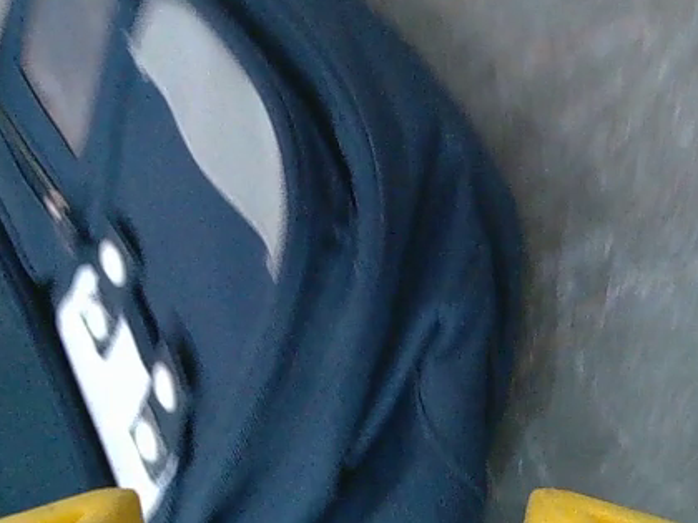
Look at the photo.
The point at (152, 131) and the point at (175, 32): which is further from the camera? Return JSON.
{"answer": "point at (152, 131)"}
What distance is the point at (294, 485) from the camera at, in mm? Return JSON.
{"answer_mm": 175}
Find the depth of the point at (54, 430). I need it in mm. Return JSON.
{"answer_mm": 275}
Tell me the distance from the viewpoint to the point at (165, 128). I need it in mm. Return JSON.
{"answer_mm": 218}
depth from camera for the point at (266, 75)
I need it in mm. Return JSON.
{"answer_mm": 165}
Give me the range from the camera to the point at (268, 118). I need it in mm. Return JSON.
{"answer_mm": 160}
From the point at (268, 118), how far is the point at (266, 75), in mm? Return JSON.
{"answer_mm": 13}
